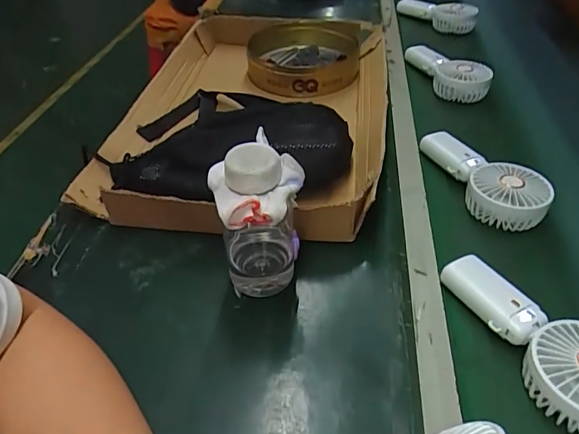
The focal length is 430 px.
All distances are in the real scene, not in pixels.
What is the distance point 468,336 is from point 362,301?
0.328 ft

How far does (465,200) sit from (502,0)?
630 millimetres

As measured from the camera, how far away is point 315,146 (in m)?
0.509

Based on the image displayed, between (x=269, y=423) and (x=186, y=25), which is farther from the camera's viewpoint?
(x=186, y=25)

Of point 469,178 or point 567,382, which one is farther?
point 469,178

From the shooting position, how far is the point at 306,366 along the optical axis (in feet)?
1.212

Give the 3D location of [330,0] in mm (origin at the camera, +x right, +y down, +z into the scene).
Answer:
(97, -513, 1028)

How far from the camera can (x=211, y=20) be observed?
28.94 inches

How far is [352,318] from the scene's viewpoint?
0.401 metres

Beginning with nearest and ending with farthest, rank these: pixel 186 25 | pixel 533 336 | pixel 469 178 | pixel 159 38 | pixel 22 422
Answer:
pixel 22 422
pixel 533 336
pixel 469 178
pixel 186 25
pixel 159 38

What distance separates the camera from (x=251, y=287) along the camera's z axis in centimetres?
41.5

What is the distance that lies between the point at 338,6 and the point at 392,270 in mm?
878

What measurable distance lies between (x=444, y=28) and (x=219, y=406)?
0.889 m

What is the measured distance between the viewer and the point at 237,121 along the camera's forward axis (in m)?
0.504

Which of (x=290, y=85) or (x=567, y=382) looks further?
(x=290, y=85)

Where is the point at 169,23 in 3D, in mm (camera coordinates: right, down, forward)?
(-329, -529, 1185)

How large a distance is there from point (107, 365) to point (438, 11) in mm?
962

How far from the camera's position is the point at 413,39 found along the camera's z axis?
914 mm

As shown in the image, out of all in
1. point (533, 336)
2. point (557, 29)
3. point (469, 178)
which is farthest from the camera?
point (557, 29)

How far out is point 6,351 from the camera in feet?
0.954

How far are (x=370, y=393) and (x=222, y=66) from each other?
591 mm

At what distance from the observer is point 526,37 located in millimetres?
945

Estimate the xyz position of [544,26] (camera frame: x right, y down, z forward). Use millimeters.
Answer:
(543, -406, 927)
